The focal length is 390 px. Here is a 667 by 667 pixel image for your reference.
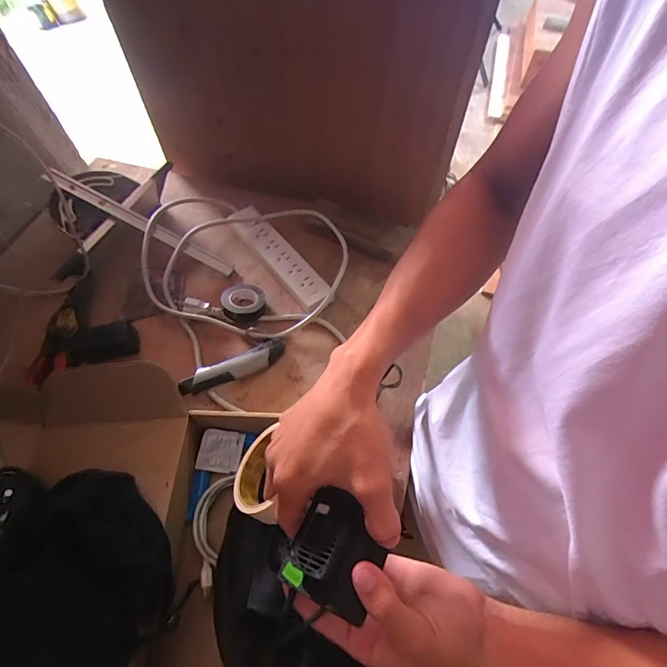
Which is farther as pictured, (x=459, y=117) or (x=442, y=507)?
(x=459, y=117)

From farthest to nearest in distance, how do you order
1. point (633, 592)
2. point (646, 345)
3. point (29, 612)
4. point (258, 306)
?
1. point (258, 306)
2. point (29, 612)
3. point (633, 592)
4. point (646, 345)

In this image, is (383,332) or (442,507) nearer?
(383,332)

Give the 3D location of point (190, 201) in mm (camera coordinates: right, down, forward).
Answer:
(-246, -227, 673)

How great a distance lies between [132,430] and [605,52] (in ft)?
1.696

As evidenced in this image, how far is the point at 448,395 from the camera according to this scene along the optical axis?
398mm

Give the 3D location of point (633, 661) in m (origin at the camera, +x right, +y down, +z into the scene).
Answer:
(0.194, 0.213, 0.254)

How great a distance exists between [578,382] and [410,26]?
558 mm

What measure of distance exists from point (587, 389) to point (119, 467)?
445 mm

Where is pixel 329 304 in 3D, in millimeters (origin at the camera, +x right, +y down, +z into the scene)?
(-6, -45, 607)

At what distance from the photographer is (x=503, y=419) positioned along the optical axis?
308mm

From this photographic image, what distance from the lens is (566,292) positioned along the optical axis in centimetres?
22.6

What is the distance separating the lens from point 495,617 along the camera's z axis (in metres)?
0.295

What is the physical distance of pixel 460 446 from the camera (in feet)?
1.231

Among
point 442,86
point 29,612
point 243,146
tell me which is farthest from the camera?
point 243,146

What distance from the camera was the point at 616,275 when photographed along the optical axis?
19.3cm

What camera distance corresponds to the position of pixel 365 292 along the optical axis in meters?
0.620

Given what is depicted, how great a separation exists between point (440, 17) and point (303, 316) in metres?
0.462

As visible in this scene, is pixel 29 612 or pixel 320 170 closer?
pixel 29 612

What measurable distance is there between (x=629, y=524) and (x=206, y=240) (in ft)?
2.052

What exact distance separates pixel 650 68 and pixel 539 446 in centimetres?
22.6

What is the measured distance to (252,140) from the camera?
703mm

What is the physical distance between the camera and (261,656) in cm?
35.7
